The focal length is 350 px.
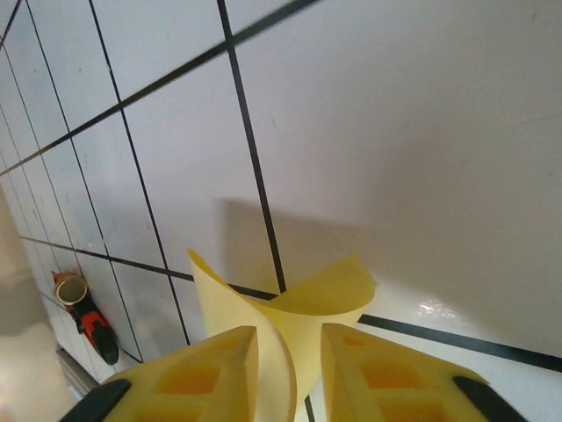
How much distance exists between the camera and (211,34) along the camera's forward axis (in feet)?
0.418

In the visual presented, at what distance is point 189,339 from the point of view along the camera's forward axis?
22.0cm

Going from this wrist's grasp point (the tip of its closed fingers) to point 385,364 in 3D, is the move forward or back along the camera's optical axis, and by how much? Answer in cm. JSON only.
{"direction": "back", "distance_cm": 2.3}

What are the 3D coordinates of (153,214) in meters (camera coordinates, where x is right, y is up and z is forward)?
(-0.075, 0.000, 0.203)

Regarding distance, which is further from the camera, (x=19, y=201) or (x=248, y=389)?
(x=19, y=201)

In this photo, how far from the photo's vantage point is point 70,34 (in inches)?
8.26

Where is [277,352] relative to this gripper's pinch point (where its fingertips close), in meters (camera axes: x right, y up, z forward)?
(-0.003, -0.009, 0.018)

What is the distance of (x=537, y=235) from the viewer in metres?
0.076

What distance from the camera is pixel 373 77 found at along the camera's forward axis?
0.091 m

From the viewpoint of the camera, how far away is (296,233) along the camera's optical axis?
127mm

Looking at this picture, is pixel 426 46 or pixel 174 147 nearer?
pixel 426 46

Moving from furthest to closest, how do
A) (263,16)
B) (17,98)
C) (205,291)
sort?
(17,98) > (205,291) > (263,16)

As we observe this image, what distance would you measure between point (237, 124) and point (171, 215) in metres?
0.079

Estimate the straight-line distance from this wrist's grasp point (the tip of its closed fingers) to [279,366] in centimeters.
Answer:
2.4

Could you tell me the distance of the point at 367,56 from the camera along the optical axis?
3.55 inches

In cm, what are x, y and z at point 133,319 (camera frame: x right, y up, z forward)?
(-12.3, -8.7, 28.6)

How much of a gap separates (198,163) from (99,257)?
19.6cm

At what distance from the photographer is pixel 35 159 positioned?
355 millimetres

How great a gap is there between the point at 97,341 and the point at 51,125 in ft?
0.653

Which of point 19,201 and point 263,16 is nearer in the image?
point 263,16

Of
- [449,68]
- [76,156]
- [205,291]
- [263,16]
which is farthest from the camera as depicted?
[76,156]

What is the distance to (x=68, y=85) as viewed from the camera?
0.773 ft

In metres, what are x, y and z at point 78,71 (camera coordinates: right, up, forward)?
(-0.128, 0.091, 0.218)

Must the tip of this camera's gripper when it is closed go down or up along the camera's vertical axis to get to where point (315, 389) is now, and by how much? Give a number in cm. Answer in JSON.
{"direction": "down", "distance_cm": 3.9}

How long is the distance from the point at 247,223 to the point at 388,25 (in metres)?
0.088

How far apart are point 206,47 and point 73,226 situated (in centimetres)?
27.2

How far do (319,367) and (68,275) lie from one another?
1.056ft
